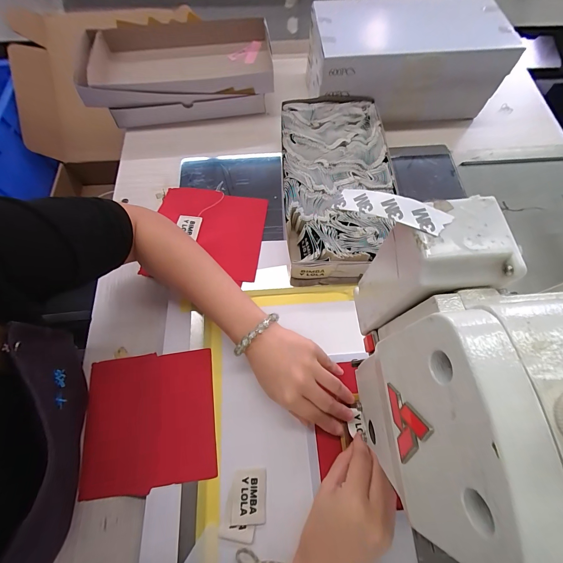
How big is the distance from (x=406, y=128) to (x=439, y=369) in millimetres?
552

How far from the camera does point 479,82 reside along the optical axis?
46.9 centimetres

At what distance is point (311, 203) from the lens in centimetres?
40.0

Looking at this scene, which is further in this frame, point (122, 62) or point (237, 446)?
point (122, 62)

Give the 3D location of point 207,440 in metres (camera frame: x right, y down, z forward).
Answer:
(-0.087, 0.187, 0.328)

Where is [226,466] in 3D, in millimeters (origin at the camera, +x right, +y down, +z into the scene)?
(-61, 205, 310)

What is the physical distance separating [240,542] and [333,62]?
63.0cm

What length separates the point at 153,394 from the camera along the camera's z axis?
35.2cm

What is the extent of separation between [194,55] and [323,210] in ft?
1.459

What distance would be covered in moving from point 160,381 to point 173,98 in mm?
464

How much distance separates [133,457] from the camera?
0.322 m

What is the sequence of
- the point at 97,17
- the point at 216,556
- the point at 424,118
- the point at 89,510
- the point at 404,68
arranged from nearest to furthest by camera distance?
the point at 216,556 < the point at 89,510 < the point at 404,68 < the point at 424,118 < the point at 97,17

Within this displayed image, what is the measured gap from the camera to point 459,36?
488mm

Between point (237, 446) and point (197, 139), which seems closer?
point (237, 446)

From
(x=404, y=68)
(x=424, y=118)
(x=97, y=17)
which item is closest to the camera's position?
(x=404, y=68)

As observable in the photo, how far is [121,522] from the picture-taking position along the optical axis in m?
0.311

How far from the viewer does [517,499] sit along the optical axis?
8.8 centimetres

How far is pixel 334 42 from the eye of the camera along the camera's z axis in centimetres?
44.1

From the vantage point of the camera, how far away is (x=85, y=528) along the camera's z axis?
30.9 centimetres

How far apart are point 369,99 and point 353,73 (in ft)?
0.170

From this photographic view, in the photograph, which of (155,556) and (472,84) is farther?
(472,84)

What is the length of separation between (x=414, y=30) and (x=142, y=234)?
587mm

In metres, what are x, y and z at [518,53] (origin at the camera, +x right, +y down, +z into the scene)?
(0.368, -0.353, 0.433)
